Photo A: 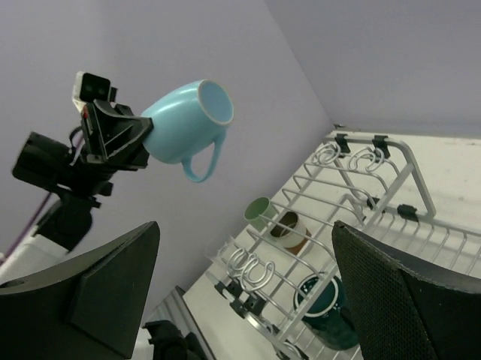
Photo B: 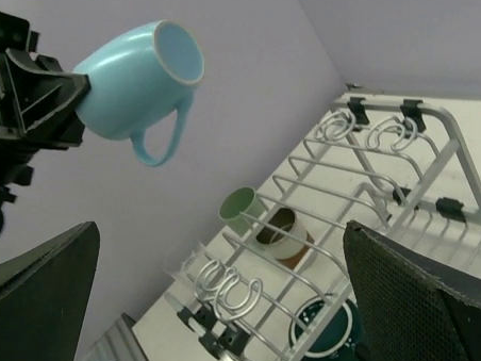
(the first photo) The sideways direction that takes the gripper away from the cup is left.
